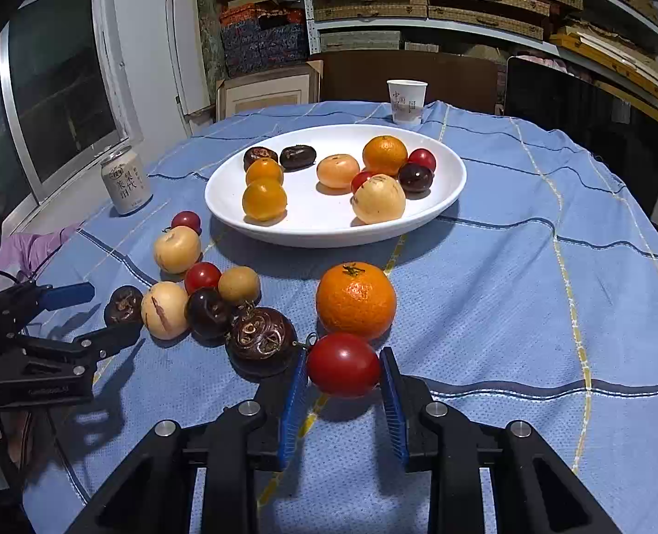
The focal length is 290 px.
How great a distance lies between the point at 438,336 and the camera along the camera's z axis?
0.503 feet

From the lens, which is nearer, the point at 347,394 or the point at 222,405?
the point at 347,394

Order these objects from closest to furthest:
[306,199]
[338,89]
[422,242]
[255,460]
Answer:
[255,460] → [422,242] → [306,199] → [338,89]

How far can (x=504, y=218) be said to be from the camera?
23.1cm

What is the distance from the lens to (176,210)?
30.3cm

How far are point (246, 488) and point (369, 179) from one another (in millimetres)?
200

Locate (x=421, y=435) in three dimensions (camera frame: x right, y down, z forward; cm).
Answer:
(2.5, 4.5, 6.4)

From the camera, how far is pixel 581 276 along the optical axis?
0.168m

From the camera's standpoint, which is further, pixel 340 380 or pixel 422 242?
pixel 422 242

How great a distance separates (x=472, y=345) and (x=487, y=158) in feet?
1.037

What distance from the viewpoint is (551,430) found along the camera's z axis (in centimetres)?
9.5

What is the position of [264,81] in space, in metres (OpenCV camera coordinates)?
(-0.347, -0.973, 1.234)

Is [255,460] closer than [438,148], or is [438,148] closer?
[255,460]

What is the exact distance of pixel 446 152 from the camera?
0.885ft

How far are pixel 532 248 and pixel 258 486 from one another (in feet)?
0.819

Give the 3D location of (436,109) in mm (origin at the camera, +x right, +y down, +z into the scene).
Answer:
(227, -348, 518)

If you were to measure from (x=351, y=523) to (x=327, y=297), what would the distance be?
11.4cm

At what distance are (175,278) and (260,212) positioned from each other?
93mm

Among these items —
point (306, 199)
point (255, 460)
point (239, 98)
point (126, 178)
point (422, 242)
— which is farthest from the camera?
point (239, 98)

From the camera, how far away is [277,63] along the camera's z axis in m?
1.264

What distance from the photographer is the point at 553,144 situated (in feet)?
1.308

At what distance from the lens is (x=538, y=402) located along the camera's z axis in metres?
0.110

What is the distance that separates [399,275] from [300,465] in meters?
0.137
